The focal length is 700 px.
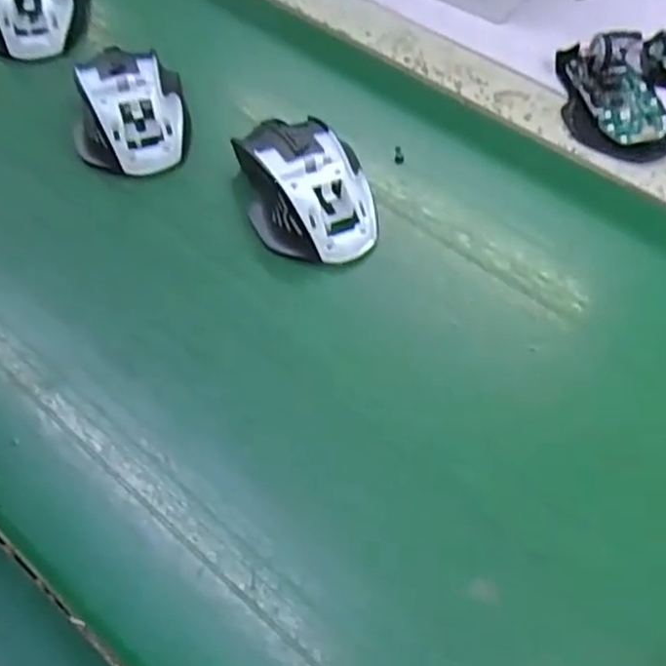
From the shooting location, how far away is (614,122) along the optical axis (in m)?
0.480

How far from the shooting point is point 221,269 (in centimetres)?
41.6

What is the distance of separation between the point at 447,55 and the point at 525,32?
0.081m

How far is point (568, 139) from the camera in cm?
48.0

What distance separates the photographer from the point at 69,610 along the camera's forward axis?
304 millimetres

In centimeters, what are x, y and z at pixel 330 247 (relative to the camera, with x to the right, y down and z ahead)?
(-0.2, -5.0, 41.0)

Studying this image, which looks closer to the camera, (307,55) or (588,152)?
(588,152)

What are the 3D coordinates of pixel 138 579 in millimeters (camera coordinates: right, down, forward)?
(-85, 108, 309)

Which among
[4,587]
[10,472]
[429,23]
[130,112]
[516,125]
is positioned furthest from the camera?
[429,23]

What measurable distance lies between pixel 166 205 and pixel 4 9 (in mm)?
206

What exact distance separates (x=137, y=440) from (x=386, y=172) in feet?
0.771

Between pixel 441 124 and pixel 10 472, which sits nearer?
pixel 10 472

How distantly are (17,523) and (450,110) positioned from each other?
0.376 metres

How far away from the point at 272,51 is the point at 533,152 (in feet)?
0.684

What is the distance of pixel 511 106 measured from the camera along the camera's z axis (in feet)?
1.647

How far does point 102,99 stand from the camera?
441mm

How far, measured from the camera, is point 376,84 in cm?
50.9

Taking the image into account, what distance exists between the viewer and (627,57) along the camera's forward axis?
1.728 ft

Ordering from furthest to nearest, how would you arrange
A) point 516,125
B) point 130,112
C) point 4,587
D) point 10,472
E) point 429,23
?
1. point 429,23
2. point 516,125
3. point 130,112
4. point 10,472
5. point 4,587

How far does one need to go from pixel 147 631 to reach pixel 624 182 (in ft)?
1.261

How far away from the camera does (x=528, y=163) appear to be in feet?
1.537

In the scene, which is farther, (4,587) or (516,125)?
(516,125)

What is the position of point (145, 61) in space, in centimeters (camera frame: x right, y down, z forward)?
(-12.5, -18.1, 46.4)
